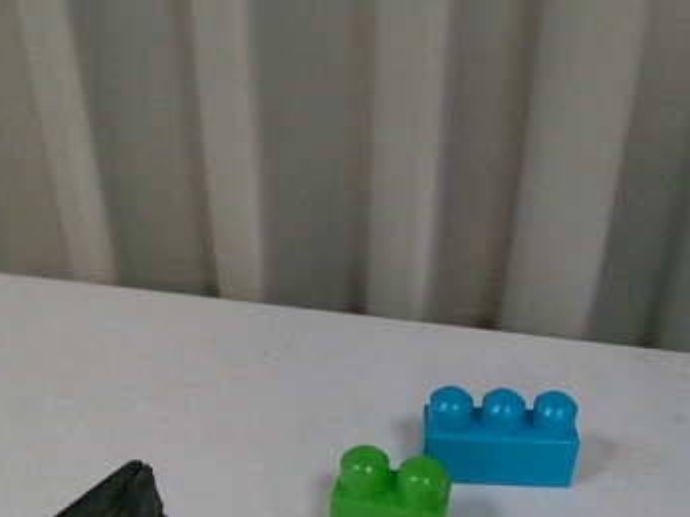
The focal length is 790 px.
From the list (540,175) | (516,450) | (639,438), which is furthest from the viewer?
(540,175)

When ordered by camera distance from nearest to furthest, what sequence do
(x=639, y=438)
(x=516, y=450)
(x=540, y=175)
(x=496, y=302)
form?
(x=516, y=450) < (x=639, y=438) < (x=540, y=175) < (x=496, y=302)

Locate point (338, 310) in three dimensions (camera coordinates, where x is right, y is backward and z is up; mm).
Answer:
(-6, -756, -50)

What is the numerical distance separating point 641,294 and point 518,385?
0.594ft

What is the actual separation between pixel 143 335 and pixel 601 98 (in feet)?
1.32

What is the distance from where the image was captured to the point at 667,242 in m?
0.68

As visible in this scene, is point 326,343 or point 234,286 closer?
point 326,343

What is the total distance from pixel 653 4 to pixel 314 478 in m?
0.41

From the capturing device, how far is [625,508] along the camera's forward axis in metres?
0.47

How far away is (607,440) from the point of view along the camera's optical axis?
21.09 inches

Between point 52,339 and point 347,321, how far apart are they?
0.24 m

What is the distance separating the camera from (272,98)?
2.144 ft

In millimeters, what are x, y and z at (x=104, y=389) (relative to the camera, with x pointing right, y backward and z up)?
(-176, -586, -97)

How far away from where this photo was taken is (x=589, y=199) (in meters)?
0.62

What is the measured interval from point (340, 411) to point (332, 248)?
0.20 meters

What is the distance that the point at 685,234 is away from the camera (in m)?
0.66

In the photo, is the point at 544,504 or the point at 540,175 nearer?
the point at 544,504

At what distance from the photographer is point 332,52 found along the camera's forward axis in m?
0.65

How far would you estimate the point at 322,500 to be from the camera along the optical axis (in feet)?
1.57

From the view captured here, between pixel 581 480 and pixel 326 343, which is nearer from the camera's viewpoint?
pixel 581 480

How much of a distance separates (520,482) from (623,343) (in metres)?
0.28

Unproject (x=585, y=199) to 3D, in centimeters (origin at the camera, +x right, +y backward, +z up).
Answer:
(19.2, -62.6, 4.7)

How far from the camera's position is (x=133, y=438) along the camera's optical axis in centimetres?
53.5
